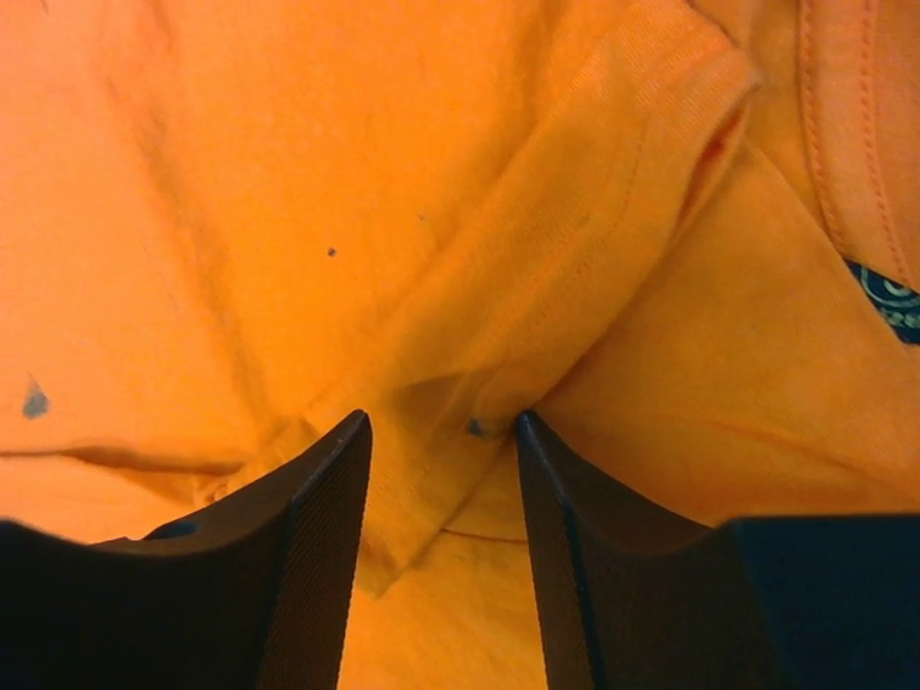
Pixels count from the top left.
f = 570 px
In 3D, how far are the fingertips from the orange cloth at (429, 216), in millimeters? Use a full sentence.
Measured at the fingertips, my distance to the orange cloth at (429, 216) is 54 millimeters.

